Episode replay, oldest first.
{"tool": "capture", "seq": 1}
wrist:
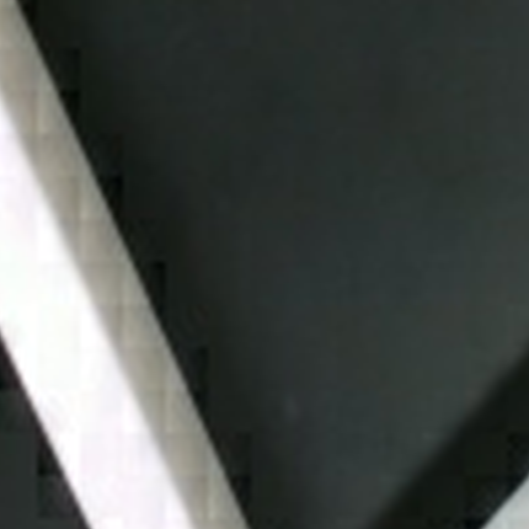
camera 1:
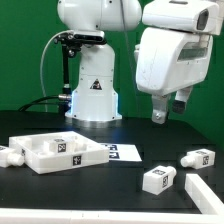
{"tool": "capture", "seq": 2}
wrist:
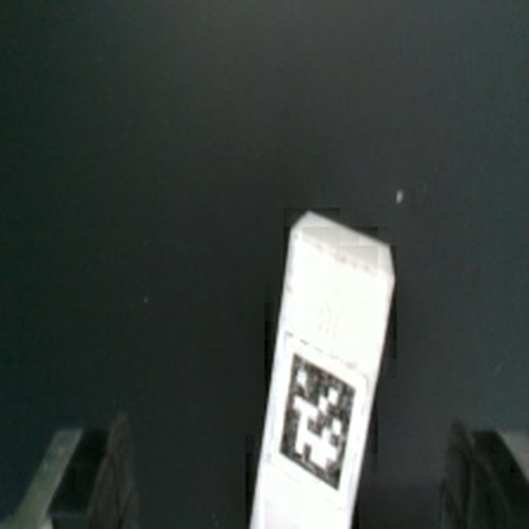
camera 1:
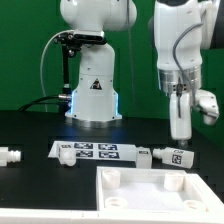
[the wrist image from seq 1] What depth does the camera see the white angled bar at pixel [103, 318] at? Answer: about 8.3 inches
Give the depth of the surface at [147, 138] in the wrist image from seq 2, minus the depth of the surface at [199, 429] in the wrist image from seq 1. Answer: -3.2 inches
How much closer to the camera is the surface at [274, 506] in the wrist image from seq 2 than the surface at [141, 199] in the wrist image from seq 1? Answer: 4.3 inches
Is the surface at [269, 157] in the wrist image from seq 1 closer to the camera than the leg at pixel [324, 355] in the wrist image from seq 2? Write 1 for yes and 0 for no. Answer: 0
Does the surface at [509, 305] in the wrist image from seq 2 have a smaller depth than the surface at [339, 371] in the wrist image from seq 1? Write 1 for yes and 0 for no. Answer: 1
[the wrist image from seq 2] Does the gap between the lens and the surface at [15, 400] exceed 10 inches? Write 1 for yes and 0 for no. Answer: 0
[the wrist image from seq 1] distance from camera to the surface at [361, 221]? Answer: about 9.0 inches
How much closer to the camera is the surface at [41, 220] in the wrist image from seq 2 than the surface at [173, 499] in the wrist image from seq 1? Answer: 1.5 inches
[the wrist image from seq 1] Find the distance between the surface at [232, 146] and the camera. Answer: about 9.0 inches
